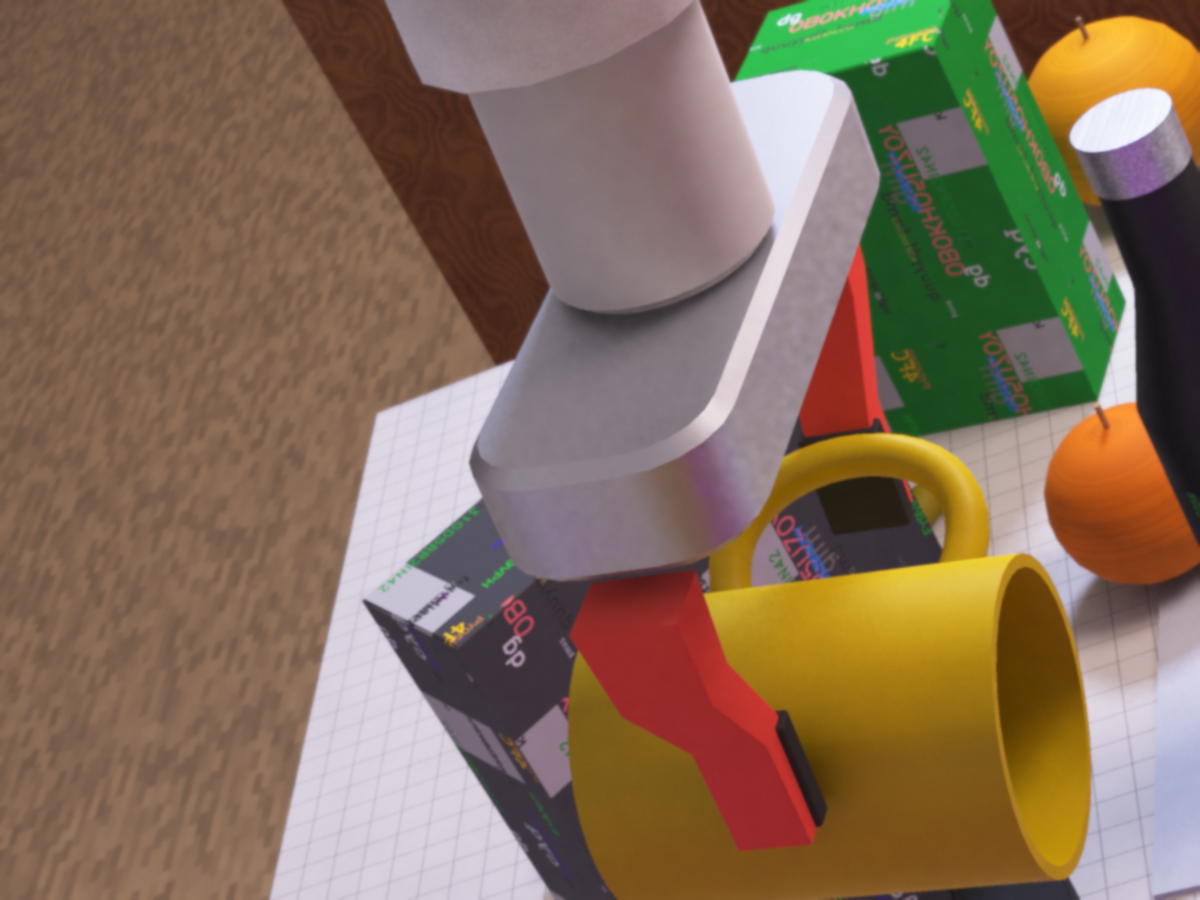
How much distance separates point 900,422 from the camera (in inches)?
47.74

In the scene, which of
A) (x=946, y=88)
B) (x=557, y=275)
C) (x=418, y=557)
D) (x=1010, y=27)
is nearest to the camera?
(x=557, y=275)

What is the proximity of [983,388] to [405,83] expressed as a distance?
19.91 inches

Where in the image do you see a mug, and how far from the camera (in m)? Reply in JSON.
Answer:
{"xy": [865, 716], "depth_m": 0.624}

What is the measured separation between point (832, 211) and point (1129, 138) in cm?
23.7

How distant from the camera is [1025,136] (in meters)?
1.159

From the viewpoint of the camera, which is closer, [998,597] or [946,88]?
[998,597]

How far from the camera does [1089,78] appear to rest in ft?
4.049

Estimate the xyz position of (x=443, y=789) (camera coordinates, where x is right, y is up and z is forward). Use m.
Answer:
(-0.061, -0.133, 1.170)

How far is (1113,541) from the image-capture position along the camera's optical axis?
1.033 metres

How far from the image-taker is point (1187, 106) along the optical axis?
1.234 meters

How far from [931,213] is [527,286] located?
53.9 cm

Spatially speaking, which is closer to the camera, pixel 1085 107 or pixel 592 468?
pixel 592 468

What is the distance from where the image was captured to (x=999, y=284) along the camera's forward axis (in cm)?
115.4

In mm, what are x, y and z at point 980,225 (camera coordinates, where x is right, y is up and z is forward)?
(145, 85, 1139)

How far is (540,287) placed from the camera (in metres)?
1.655

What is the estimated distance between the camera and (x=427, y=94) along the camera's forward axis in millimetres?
1593

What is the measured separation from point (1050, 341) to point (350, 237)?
2.311 m
